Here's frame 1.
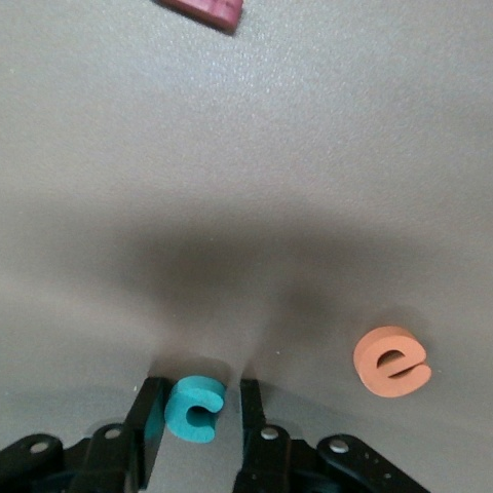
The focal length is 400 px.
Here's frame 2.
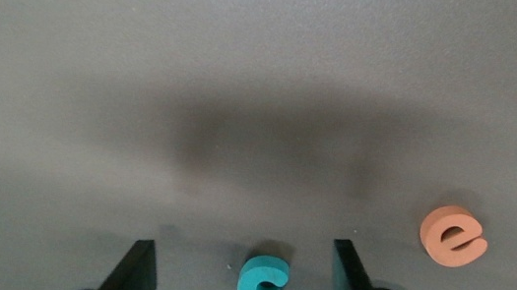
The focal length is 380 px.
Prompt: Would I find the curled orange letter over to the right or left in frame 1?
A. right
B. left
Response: A.

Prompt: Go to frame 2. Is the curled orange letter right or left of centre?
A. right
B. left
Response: A.

